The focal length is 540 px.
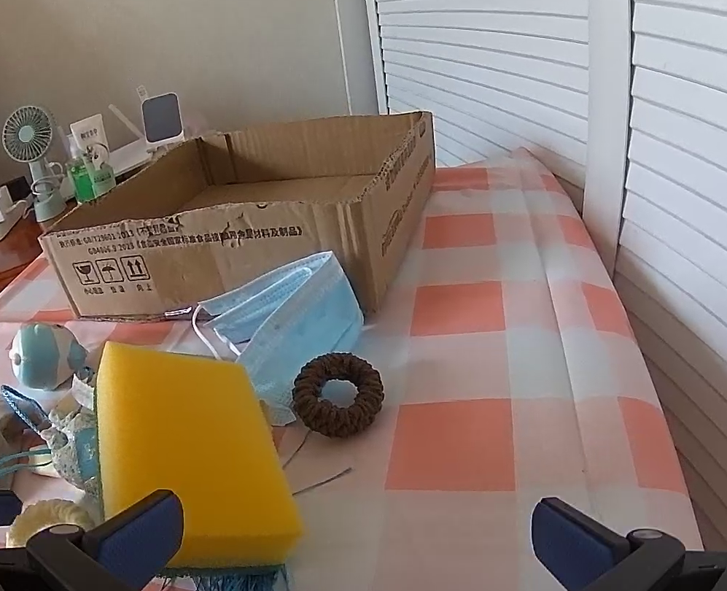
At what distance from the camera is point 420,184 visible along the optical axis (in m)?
0.443

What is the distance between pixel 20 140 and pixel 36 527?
0.839m

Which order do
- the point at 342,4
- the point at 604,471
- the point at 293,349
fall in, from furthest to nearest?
the point at 342,4 → the point at 293,349 → the point at 604,471

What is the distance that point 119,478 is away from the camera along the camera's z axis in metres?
0.163

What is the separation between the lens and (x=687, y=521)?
18.3 cm

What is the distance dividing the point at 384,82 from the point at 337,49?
12.6 cm

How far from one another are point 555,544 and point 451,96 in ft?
2.481

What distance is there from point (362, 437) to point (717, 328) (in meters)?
0.258

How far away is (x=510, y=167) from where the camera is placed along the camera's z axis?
20.85 inches

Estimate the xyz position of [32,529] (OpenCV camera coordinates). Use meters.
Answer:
(-0.157, 0.104, 0.204)

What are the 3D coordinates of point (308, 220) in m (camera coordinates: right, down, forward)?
(-0.031, -0.042, 0.303)

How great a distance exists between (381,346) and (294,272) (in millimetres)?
65

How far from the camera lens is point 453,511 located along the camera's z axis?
0.205 m

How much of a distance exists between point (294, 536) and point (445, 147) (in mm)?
757

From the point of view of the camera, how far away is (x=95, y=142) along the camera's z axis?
2.542ft

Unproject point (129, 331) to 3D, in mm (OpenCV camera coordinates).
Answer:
(-171, 23, 373)

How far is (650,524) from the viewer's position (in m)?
0.184

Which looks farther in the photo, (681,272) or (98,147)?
(98,147)

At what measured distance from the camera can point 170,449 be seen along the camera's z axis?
0.587ft

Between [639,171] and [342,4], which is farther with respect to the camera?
[342,4]

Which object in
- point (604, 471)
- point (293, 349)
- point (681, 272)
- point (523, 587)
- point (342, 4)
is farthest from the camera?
point (342, 4)

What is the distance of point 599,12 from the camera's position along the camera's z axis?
1.142 feet
